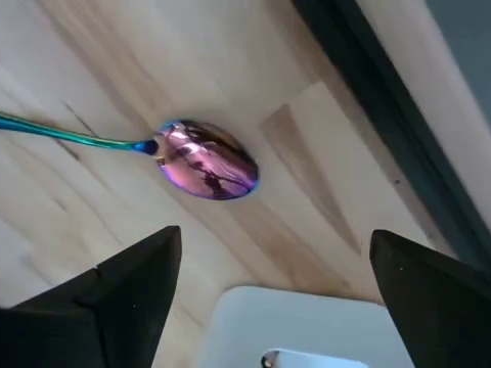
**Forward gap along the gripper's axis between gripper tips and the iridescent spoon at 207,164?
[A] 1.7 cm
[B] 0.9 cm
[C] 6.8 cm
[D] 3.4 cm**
C

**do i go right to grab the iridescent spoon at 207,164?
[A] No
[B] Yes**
A

